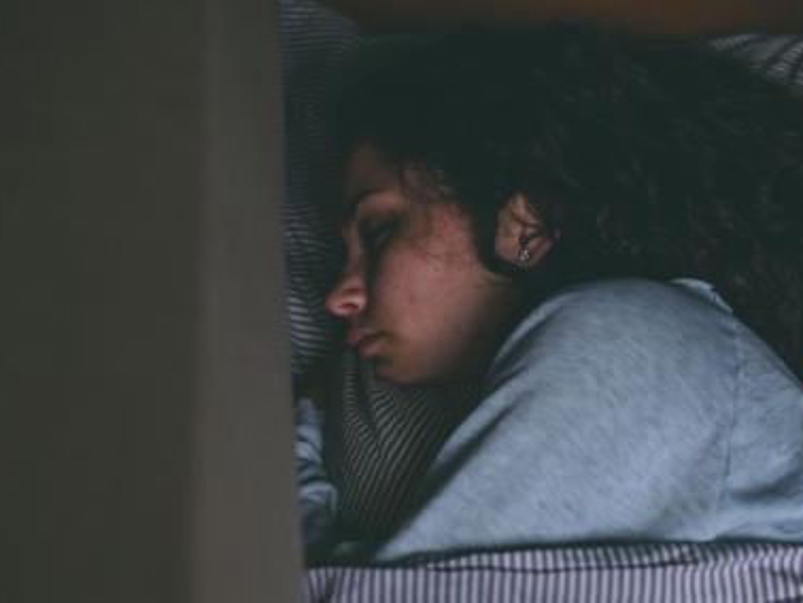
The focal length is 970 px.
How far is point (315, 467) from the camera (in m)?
0.847
